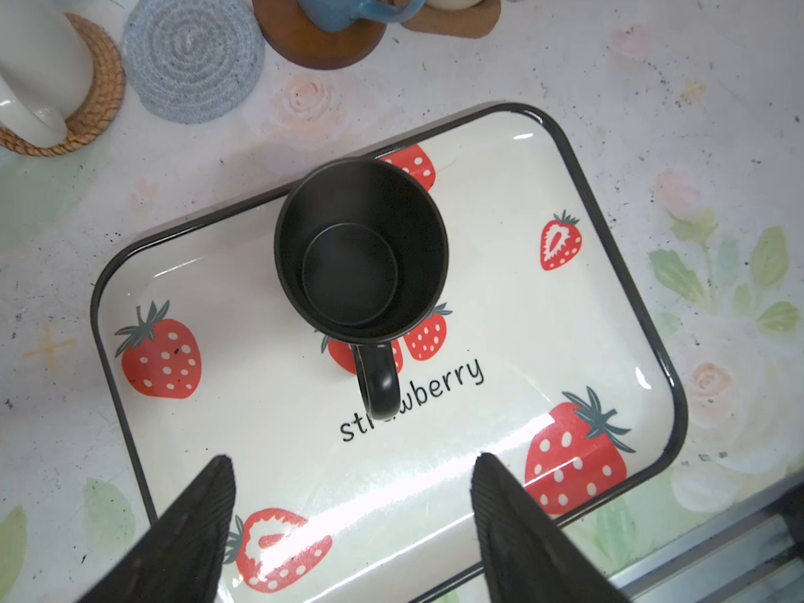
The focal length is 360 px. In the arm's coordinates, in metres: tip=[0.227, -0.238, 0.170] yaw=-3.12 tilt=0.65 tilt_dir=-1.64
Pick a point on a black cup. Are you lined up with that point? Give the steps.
Black cup: pixel (361, 248)
Spot straight below the gripper: (336, 398)
Gap right in the image ≈ 0.016 m
Gap up in the image ≈ 0.097 m
Image right, in the arm's axes = (cos(yaw), sin(yaw)) = (cos(-3.12), sin(-3.12)) = (-1.000, -0.022)
Image up, in the arm's axes = (-sin(yaw), cos(yaw)) = (0.022, -1.000)
Move = gap right × image right + gap up × image up = 0.016 × (-1.000, -0.022) + 0.097 × (0.022, -1.000) = (-0.014, -0.097) m
Goal = tip + move = (0.227, -0.238) + (-0.014, -0.097) = (0.213, -0.335) m
Distance to move = √((-0.014)² + (-0.097)²) = 0.098 m
Lined up (within 0.02 m)? 0.098 ≥ 0.02, so no
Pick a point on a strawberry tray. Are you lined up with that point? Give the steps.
Strawberry tray: pixel (245, 419)
Spot straight below the gripper: (336, 398)
Gap right in the image ≈ -0.061 m
Gap up in the image ≈ -0.013 m
Image right, in the arm's axes = (cos(yaw), sin(yaw)) = (cos(-3.12), sin(-3.12)) = (-1.000, -0.022)
Image up, in the arm's axes = (-sin(yaw), cos(yaw)) = (0.022, -1.000)
Move = gap right × image right + gap up × image up = -0.061 × (-1.000, -0.022) + (-0.013) × (0.022, -1.000) = (0.061, 0.014) m
Goal = tip + move = (0.227, -0.238) + (0.061, 0.014) = (0.288, -0.224) m
Distance to move = √(0.061² + 0.014²) = 0.063 m
Lined up (within 0.02 m)? 0.063 ≥ 0.02, so no
